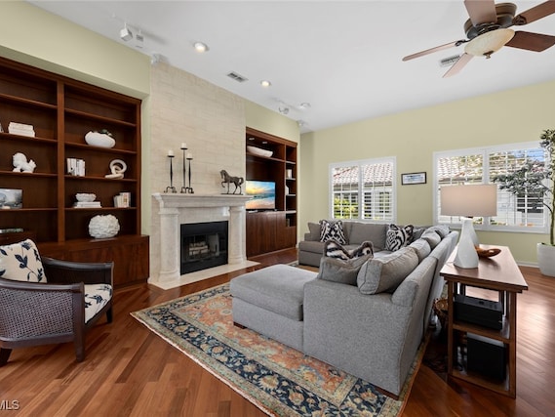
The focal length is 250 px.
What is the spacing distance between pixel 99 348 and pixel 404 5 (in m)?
4.38

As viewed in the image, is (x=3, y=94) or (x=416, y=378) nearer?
(x=416, y=378)

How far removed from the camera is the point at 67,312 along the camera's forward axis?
1809 millimetres

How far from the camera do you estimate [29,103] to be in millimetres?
2769

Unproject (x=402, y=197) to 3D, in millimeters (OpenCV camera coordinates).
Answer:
(2924, -253, 6072)

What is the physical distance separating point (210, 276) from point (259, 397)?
104 inches

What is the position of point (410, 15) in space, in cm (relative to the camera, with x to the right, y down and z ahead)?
(144, -212, 283)

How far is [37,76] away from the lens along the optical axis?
2.81m

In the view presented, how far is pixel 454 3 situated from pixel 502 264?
2.61m

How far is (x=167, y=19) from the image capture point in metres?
2.81

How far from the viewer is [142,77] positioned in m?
3.49

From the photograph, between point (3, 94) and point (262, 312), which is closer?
point (262, 312)

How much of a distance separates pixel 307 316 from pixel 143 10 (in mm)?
3518

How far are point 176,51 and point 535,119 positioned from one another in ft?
20.3

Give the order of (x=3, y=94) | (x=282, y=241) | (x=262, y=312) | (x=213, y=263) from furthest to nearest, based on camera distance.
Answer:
(x=282, y=241)
(x=213, y=263)
(x=3, y=94)
(x=262, y=312)

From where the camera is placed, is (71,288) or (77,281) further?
(77,281)

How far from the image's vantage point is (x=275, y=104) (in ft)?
17.9

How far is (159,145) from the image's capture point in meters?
3.71

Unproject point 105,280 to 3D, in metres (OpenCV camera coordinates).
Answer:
(-1.75, 0.73, 2.43)

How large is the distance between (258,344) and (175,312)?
1118 millimetres

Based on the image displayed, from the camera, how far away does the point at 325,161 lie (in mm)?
7271

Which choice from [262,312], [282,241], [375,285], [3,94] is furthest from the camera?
[282,241]

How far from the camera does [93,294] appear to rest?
6.99 ft
